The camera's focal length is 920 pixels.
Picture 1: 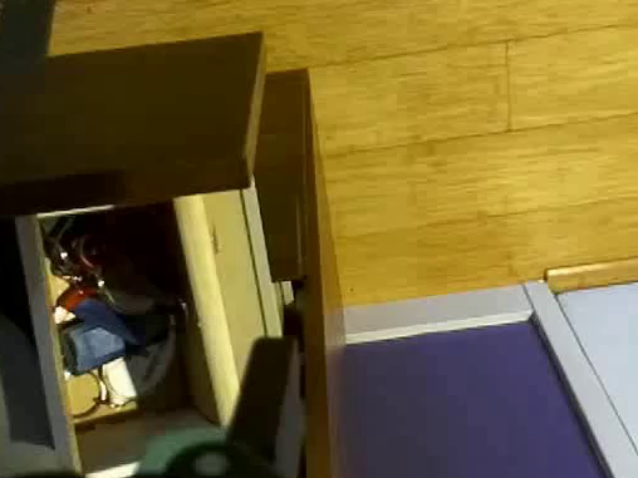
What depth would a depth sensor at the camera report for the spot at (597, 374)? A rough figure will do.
1.3m

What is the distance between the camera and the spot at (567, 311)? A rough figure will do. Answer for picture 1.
1.5m

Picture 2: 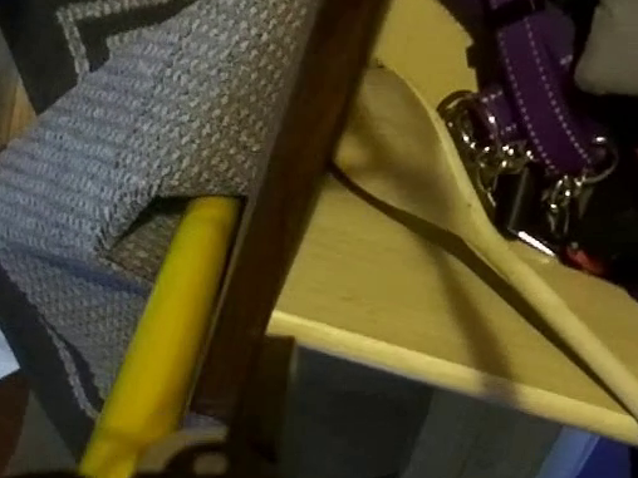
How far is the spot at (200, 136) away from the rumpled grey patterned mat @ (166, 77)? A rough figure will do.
0.1m

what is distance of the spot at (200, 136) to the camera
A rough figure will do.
1.1m

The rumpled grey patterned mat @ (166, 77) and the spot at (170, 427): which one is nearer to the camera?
the spot at (170, 427)

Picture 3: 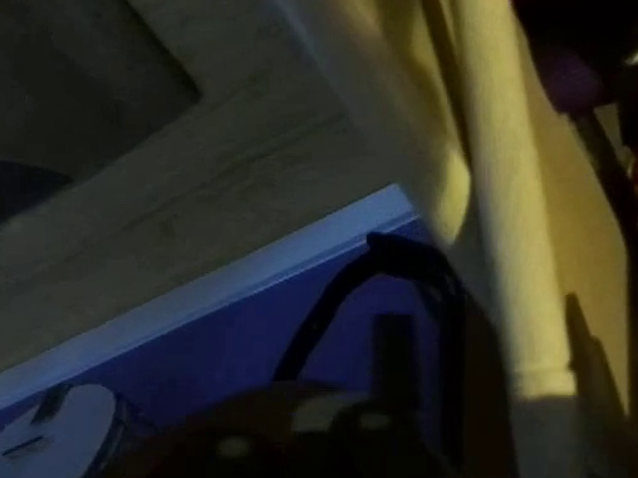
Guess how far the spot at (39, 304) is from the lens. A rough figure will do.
1.5m

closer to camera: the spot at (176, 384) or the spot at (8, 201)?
the spot at (176, 384)

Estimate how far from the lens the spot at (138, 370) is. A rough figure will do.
1.3m

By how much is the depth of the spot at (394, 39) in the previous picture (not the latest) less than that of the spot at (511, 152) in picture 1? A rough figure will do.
1.0m

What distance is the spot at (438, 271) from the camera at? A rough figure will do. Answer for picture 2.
0.4m

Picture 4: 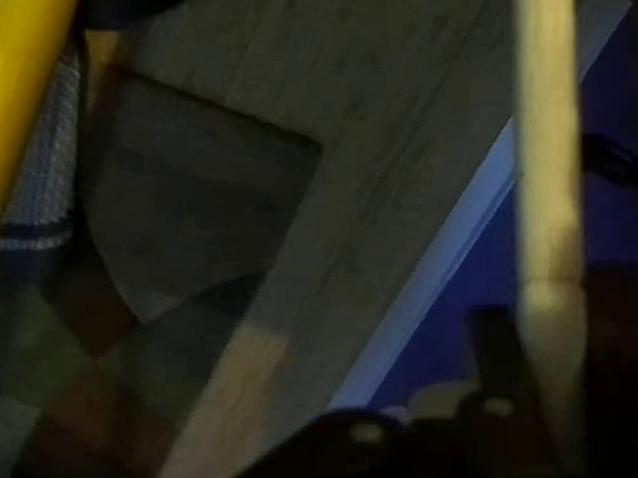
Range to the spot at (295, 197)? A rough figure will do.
1.4m

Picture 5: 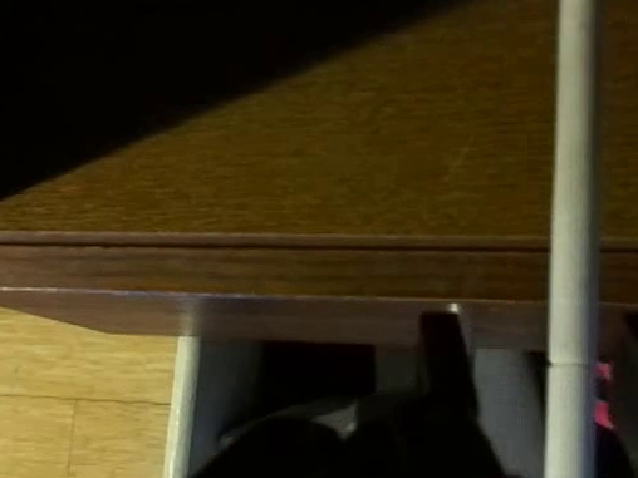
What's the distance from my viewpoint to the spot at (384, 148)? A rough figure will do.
0.3m

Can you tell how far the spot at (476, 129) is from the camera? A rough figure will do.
0.3m

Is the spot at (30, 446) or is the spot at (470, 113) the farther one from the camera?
the spot at (30, 446)

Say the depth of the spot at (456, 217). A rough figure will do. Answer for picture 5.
0.3m

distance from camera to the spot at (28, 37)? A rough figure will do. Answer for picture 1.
1.3m

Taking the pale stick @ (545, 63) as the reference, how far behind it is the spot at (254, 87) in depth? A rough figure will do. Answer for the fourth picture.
1.1m

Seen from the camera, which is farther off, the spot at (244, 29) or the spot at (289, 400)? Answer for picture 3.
the spot at (244, 29)

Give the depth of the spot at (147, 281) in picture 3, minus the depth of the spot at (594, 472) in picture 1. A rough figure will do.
0.3m

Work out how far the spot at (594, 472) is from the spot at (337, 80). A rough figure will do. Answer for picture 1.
0.7m

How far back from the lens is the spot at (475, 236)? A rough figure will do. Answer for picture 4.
1.3m

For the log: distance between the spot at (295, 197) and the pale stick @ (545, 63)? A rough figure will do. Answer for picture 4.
1.2m

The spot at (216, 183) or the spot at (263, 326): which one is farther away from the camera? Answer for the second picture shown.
the spot at (216, 183)

